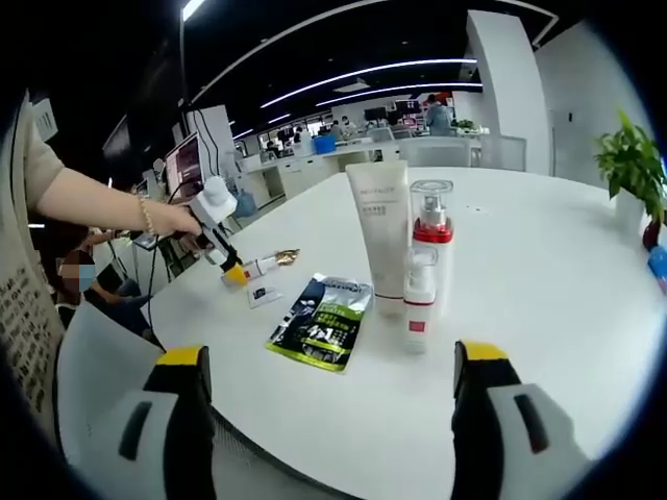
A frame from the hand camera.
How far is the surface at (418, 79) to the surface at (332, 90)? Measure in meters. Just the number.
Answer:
2.194
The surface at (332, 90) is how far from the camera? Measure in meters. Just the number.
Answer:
4.383
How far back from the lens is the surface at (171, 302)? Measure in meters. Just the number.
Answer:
0.405
